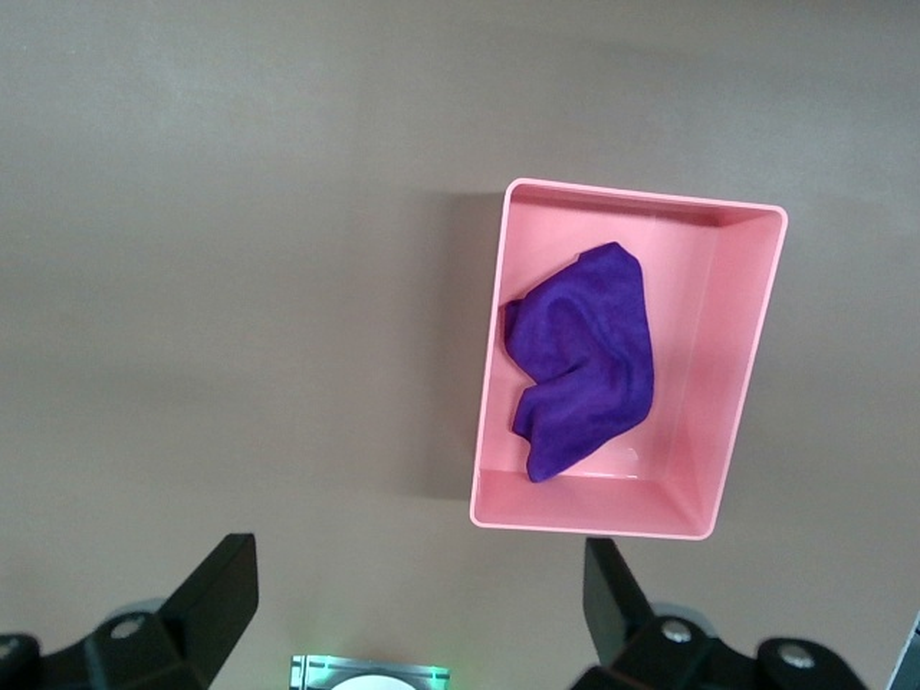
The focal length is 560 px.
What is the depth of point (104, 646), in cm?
10.0
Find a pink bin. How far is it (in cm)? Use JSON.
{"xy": [707, 252], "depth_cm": 56.8}
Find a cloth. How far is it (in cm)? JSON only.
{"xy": [577, 334], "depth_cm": 55.0}
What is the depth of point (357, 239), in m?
0.552
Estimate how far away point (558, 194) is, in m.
0.514
